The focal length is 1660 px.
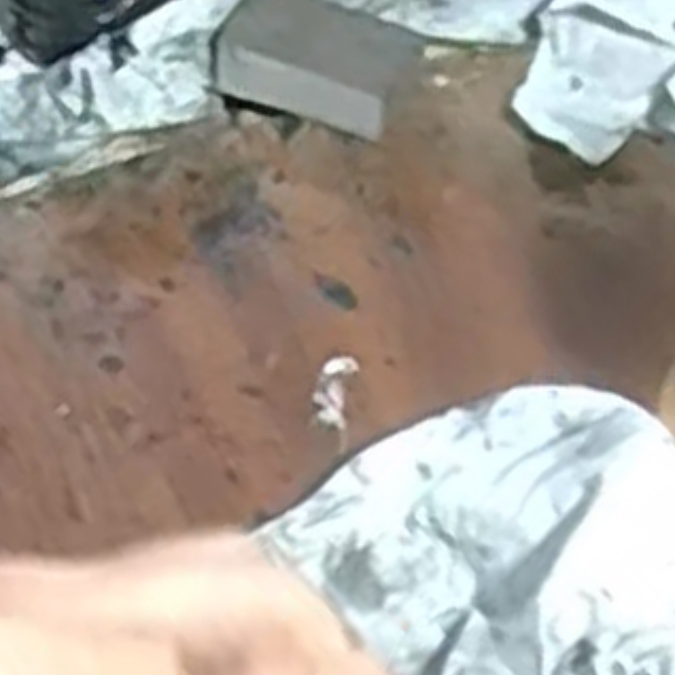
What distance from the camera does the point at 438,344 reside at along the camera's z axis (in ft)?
1.843

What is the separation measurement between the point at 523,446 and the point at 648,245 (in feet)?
0.335

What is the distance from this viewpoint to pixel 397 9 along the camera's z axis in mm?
649

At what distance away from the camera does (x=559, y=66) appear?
61.9cm

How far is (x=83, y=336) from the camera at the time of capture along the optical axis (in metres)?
0.558

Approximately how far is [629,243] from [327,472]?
0.138 metres

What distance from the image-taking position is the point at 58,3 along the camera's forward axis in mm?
595

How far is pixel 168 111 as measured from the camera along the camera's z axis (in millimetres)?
614

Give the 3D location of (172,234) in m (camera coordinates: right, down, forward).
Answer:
(-0.058, -0.036, 0.580)

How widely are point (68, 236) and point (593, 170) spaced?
189mm

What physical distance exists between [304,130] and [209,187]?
4.3 cm

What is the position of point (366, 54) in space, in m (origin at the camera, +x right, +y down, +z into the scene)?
(0.010, -0.103, 0.601)

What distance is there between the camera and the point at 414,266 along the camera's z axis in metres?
0.574

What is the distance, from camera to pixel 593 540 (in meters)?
0.473

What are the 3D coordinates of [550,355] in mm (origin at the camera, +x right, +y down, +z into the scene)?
(72, 6, 566)

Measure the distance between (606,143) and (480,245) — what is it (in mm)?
64

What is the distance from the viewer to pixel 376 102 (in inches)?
23.38

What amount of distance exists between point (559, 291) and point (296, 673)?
0.360 meters
